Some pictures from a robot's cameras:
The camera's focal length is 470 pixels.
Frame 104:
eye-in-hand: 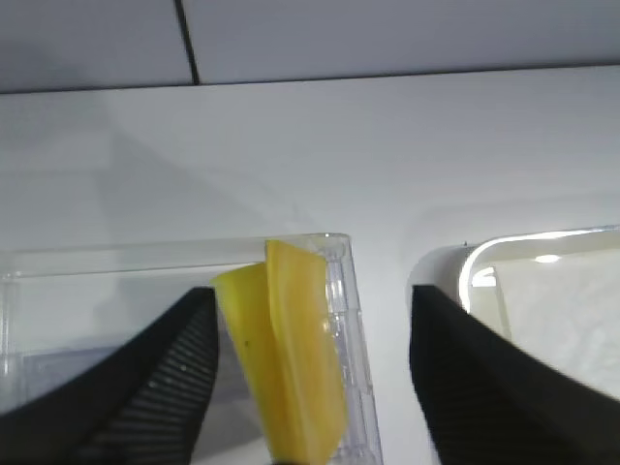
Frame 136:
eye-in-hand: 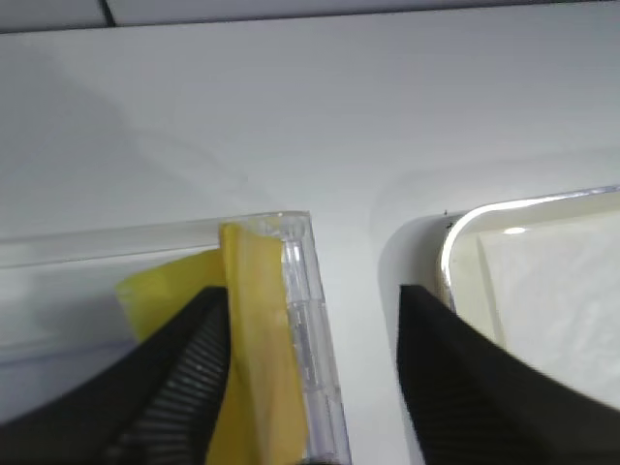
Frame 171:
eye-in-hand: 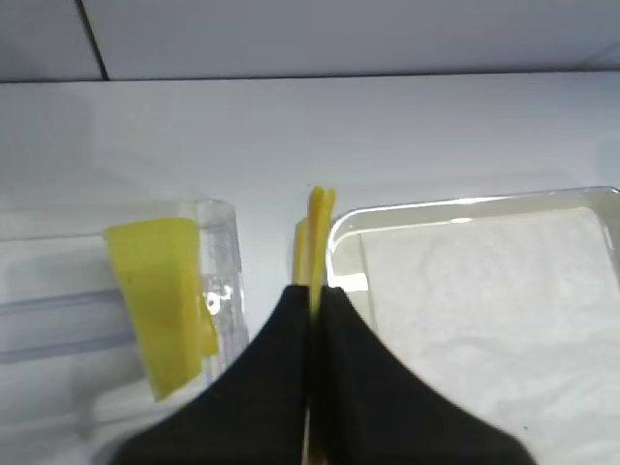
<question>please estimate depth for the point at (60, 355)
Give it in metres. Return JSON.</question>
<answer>{"value_m": 0.275}</answer>
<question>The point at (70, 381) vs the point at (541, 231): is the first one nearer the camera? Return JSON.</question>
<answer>{"value": true}</answer>
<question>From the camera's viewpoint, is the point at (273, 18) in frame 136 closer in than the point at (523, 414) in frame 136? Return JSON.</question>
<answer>{"value": false}</answer>
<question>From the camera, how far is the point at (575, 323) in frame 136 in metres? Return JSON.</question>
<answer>{"value_m": 0.236}</answer>
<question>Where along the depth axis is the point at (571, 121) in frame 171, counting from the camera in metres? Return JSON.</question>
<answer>{"value_m": 0.398}</answer>
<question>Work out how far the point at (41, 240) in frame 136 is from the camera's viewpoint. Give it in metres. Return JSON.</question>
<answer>{"value_m": 0.201}</answer>
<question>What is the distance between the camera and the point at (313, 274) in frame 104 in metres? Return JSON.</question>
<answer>{"value_m": 0.211}</answer>
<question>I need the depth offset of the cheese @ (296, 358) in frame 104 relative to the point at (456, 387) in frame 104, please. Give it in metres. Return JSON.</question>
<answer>{"value_m": 0.095}</answer>
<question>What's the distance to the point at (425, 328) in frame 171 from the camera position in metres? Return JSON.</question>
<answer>{"value_m": 0.325}</answer>
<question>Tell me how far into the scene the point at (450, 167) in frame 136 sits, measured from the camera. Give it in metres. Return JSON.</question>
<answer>{"value_m": 0.239}</answer>
